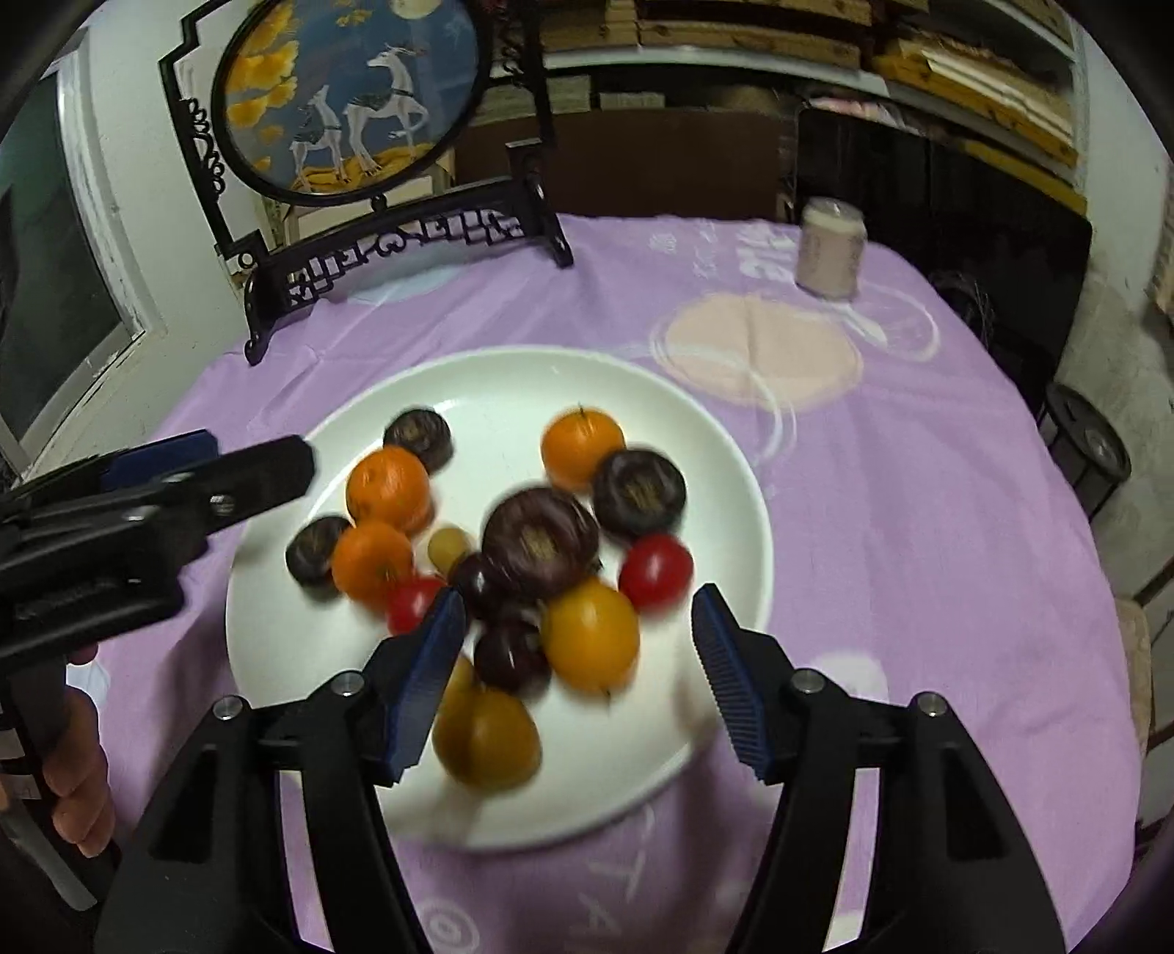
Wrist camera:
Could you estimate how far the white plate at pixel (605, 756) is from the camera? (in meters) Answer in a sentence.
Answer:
The range from the camera to the white plate at pixel (605, 756) is 0.135 m.
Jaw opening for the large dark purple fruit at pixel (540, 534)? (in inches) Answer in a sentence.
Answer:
Edge to edge, the large dark purple fruit at pixel (540, 534) spans 1.5 in.
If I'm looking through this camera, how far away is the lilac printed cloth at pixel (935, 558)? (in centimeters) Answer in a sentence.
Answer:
The distance from the camera to the lilac printed cloth at pixel (935, 558) is 17.5 cm.
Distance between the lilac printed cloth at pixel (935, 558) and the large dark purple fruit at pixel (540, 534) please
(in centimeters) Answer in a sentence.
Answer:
The distance separating the lilac printed cloth at pixel (935, 558) and the large dark purple fruit at pixel (540, 534) is roughly 19.7 cm.
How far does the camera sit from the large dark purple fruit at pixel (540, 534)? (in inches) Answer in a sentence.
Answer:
Seen from the camera, the large dark purple fruit at pixel (540, 534) lies at a depth of 5.9 in.
